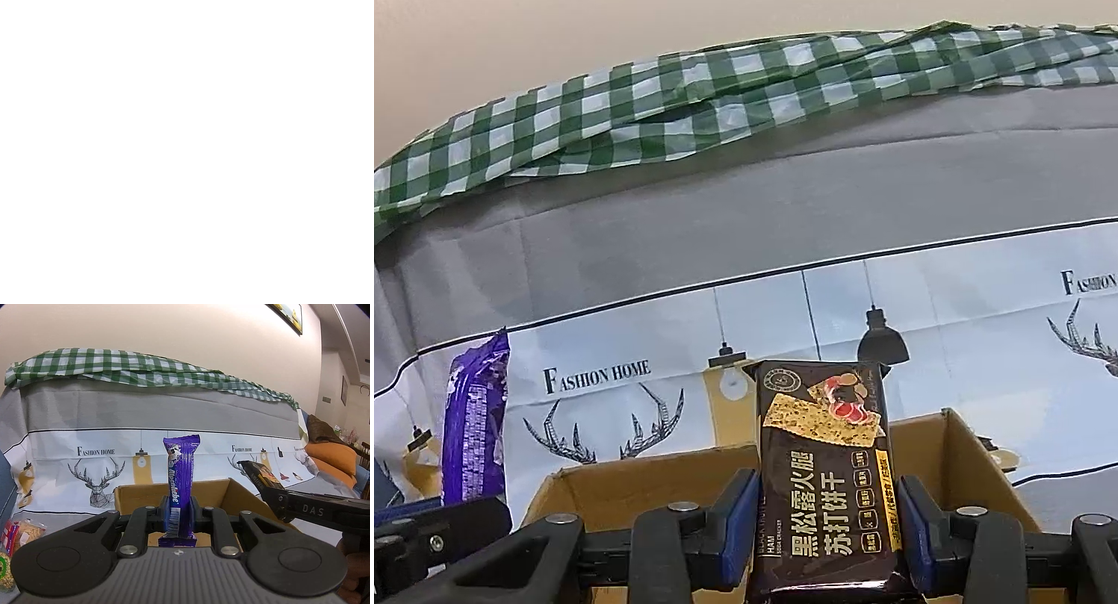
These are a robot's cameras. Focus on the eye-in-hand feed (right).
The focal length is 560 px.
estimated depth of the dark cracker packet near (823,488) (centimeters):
13.2
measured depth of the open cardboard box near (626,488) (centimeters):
35.7
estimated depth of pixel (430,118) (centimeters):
74.8
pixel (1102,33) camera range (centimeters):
60.1
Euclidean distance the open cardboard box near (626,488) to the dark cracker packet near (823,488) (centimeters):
25.9
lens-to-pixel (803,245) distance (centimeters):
60.9
